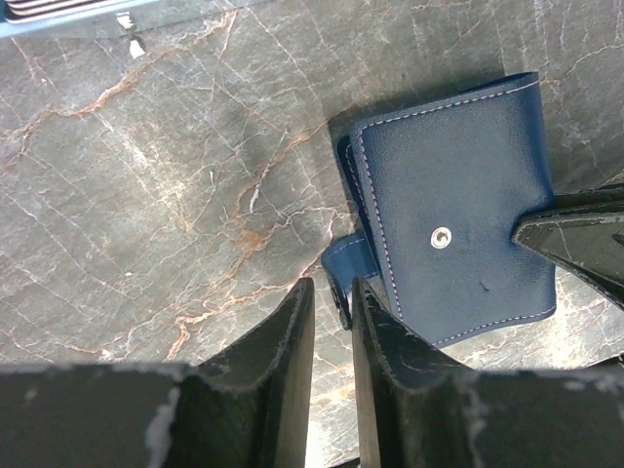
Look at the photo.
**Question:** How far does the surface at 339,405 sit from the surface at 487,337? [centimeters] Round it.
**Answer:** 8 cm

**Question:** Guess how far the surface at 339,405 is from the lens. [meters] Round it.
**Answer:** 0.21 m

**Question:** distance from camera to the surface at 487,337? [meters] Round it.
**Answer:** 0.20 m

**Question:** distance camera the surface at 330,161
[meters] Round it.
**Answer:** 0.16 m

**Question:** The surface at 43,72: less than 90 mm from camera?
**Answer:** No

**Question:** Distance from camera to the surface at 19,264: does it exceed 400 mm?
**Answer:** No

